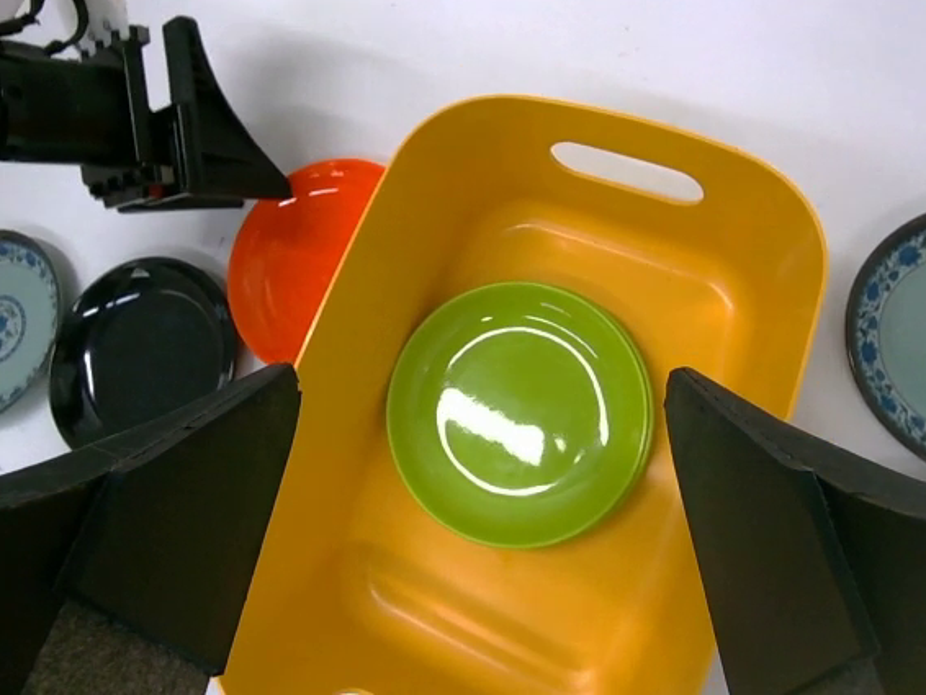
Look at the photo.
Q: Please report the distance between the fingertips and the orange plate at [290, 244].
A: about 13.1in
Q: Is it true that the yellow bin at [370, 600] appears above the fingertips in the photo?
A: no
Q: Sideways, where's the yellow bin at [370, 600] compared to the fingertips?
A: 2.9in to the left
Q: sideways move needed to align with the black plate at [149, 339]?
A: 9.7in to the left
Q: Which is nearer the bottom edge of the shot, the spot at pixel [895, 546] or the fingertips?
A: the spot at pixel [895, 546]
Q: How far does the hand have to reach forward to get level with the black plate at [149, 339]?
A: about 7.3in
